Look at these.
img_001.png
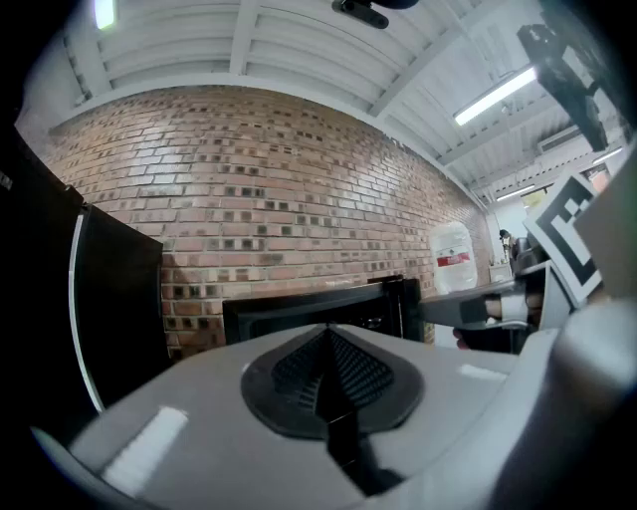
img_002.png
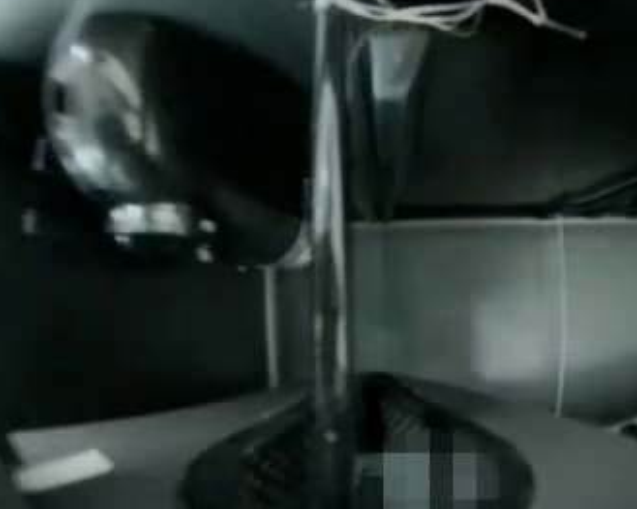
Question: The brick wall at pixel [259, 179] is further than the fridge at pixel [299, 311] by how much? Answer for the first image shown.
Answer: 16.0in

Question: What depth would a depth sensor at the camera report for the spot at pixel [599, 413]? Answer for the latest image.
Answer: 9.5in

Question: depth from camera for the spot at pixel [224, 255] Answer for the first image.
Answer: 21.1in

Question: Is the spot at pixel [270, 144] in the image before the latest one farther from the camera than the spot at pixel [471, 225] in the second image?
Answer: Yes

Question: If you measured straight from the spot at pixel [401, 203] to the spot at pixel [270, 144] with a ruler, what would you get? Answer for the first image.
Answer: 40.4in

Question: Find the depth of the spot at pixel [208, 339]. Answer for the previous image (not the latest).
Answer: 17.5in

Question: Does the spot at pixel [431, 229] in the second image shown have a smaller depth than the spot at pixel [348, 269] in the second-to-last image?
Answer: Yes

